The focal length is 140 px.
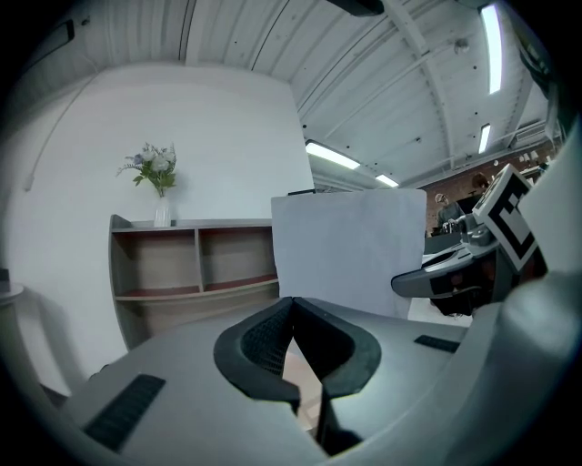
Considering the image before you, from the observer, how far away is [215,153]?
56.9cm

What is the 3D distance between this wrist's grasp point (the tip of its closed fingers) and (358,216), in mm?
113

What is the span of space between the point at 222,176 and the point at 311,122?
1.880m

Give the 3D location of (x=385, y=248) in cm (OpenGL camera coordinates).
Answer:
(11.5, -1.9, -14.8)

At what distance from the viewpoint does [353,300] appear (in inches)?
6.23

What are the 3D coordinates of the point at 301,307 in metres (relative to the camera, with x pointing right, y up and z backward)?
(0.008, -0.054, -0.094)

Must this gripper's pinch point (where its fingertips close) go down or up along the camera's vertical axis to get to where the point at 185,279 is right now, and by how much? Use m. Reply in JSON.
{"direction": "down", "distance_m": 0.122}

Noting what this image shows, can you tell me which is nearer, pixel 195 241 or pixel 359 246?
pixel 359 246

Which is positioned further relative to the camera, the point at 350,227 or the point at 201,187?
the point at 201,187

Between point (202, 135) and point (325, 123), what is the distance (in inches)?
75.80

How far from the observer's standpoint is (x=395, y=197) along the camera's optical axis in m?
0.140

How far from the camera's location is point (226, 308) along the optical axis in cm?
49.8

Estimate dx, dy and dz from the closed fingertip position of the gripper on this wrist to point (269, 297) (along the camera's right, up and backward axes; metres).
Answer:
(-0.103, -0.240, -0.486)

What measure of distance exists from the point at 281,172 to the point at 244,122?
15.71 inches

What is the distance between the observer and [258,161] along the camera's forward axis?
681 mm

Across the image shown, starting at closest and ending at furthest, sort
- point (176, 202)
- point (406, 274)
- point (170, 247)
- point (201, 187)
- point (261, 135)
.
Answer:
point (406, 274)
point (170, 247)
point (176, 202)
point (201, 187)
point (261, 135)

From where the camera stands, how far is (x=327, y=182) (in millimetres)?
3454

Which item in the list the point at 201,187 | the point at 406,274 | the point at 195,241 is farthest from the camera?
the point at 201,187

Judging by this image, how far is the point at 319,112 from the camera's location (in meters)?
1.517

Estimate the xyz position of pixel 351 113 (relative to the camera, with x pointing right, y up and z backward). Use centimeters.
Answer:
(88.5, 174.0, -151.8)

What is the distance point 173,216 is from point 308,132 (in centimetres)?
225.3

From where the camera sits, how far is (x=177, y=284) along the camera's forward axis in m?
0.416

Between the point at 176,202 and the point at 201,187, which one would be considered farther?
the point at 201,187

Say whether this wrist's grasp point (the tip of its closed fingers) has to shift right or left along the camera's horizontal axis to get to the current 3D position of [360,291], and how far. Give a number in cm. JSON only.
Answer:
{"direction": "right", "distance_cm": 8.1}

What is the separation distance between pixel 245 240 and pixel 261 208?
0.567 ft

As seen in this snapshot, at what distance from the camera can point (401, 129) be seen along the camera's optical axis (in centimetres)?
172.4

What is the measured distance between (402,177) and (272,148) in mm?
5138
